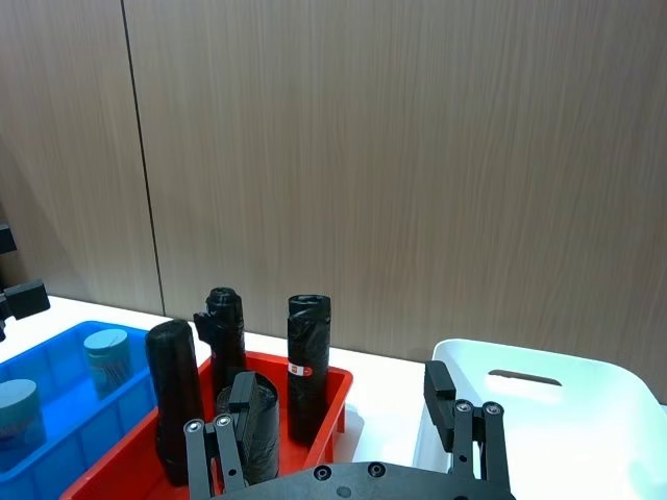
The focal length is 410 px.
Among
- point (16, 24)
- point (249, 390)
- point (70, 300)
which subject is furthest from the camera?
point (70, 300)

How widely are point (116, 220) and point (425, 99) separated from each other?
1.818 feet

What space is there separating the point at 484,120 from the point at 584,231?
0.184 metres

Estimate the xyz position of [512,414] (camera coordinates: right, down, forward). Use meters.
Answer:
(0.203, 0.184, 0.457)

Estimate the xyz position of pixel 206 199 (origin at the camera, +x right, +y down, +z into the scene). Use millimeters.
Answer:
(-198, -81, 652)

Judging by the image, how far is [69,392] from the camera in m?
0.537

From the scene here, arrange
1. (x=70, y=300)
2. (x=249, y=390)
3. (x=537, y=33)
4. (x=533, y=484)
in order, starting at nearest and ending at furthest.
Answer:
(x=249, y=390)
(x=533, y=484)
(x=537, y=33)
(x=70, y=300)

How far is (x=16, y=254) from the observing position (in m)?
0.818

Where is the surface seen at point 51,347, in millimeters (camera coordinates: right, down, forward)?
(-361, 125, 524)

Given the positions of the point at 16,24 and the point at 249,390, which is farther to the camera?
the point at 16,24

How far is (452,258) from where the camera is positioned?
0.560 metres

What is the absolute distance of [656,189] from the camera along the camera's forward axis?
18.21 inches

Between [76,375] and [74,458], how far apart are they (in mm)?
206

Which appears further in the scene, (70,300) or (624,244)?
(70,300)

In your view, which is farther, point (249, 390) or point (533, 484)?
point (533, 484)

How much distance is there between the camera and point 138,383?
45.1 cm

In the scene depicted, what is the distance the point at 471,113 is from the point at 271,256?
35.2 cm

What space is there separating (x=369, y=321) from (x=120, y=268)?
0.466m

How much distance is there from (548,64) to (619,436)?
15.82 inches

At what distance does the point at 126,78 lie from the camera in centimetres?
62.7

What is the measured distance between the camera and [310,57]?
0.539m

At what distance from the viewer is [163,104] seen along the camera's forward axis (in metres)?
0.625

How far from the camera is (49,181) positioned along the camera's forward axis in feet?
2.410
